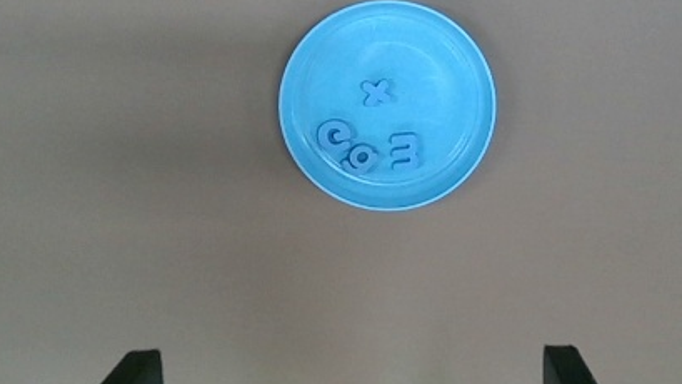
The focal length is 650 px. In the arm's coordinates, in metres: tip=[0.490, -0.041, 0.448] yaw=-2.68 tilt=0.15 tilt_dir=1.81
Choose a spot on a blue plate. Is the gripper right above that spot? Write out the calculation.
Blue plate: pixel (386, 85)
Spot straight below the gripper: (394, 63)
Error right in the picture ~ -0.008 m
Error up in the picture ~ -0.021 m
Picture right, in the arm's axes = (cos(yaw), sin(yaw)) = (cos(-2.68), sin(-2.68)) = (-0.895, -0.445)
Picture up, in the arm's axes = (-sin(yaw), cos(yaw)) = (0.445, -0.895)
Move = error right * picture right + error up * picture up = -0.008 * (-0.895, -0.445) + (-0.021) * (0.445, -0.895) = (-0.002, 0.022) m
New position = tip + move = (0.490, -0.041) + (-0.002, 0.022) = (0.488, -0.019) m
Distance to move = sqrt((-0.002)**2 + 0.022**2) = 0.022 m
Lined up (within 0.02 m)? 0.022 >= 0.02, so no
